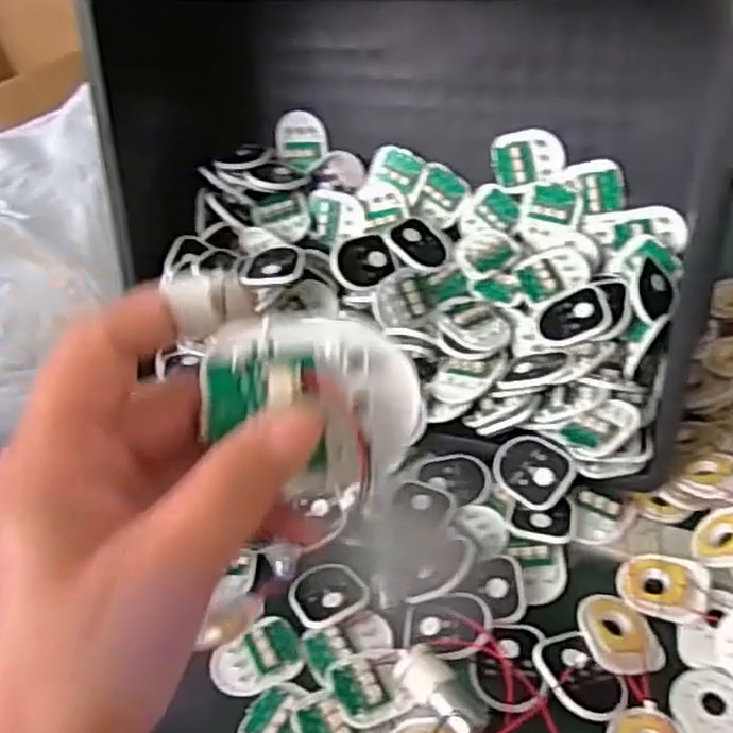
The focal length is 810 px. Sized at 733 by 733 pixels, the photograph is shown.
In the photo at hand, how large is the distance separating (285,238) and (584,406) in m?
0.302

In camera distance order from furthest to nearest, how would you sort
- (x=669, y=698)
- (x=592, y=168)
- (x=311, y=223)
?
(x=311, y=223) → (x=592, y=168) → (x=669, y=698)

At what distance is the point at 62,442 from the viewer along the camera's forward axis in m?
0.193

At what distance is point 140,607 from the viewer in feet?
0.592

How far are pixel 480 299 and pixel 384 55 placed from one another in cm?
22.8

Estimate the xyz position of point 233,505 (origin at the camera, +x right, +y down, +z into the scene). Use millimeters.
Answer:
(-32, 33, 194)

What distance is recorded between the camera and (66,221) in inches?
28.28

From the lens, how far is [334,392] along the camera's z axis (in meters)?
0.217

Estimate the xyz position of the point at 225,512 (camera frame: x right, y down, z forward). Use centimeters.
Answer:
(-3.4, 3.5, 19.3)

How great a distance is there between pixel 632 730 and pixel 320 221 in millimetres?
474

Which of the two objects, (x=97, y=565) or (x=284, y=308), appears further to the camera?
(x=284, y=308)

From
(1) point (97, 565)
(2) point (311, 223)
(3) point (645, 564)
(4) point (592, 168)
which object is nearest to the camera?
(1) point (97, 565)

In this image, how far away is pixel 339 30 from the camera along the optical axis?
2.311 feet

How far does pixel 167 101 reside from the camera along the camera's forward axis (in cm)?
76.7

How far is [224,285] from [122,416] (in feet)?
0.141

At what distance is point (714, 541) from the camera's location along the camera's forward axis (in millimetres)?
560

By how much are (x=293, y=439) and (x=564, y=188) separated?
0.529 meters

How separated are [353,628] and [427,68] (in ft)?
1.512

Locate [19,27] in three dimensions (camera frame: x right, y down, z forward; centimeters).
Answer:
(-61.2, -59.9, 145.5)

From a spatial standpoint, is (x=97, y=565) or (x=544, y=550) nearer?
(x=97, y=565)

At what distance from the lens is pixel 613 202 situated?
665mm

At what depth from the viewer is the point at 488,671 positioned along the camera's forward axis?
503mm

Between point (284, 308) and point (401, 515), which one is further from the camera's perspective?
point (284, 308)
